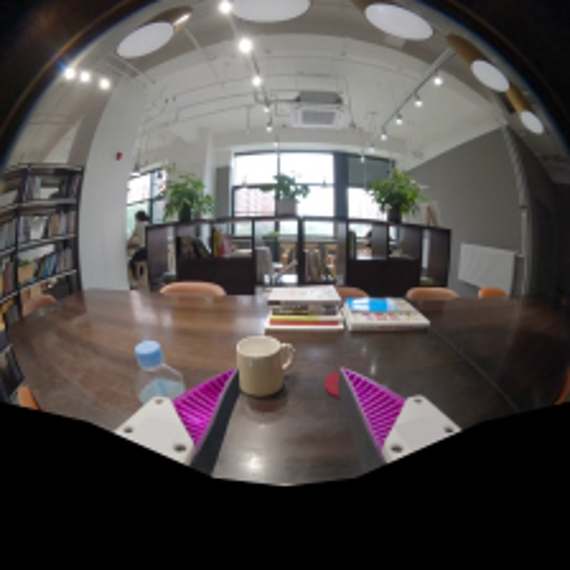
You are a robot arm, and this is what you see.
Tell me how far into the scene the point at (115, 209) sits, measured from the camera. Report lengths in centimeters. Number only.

232.8

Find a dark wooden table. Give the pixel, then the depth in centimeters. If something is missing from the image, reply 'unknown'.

(103, 332), 55.2 centimeters

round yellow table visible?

nope

